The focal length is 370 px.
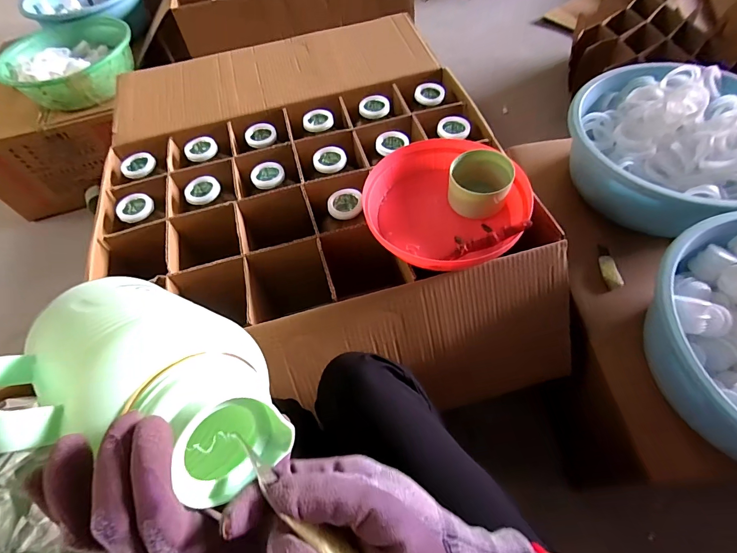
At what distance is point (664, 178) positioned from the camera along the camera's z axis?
2.268 feet

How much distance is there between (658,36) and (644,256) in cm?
116.6

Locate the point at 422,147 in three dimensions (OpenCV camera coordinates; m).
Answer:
(0.089, -0.210, 0.608)

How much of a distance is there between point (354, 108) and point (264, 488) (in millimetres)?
711

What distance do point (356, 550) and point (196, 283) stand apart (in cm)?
47.1

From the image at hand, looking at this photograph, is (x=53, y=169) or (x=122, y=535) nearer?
(x=122, y=535)

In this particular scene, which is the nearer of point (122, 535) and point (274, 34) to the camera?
point (122, 535)

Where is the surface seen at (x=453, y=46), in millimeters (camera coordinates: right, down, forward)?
(386, -1037, 1687)

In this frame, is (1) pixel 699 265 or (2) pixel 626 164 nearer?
(1) pixel 699 265

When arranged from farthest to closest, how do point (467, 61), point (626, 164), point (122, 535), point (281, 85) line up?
point (467, 61)
point (281, 85)
point (626, 164)
point (122, 535)

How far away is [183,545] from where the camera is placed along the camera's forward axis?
0.185m

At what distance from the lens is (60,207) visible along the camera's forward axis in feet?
3.953

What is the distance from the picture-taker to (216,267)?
0.562 metres

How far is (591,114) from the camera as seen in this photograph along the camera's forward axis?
2.362ft

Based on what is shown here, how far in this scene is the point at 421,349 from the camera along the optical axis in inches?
21.45

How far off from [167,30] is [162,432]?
173.5 centimetres

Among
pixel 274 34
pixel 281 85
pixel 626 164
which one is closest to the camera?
pixel 626 164

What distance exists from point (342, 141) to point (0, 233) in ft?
3.833

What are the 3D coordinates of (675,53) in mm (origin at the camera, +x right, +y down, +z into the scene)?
(1000, -725, 1209)

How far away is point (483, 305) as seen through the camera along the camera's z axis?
539mm

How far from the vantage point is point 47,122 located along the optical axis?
103.2 cm

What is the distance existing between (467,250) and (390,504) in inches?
13.45

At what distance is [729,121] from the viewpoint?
649 millimetres
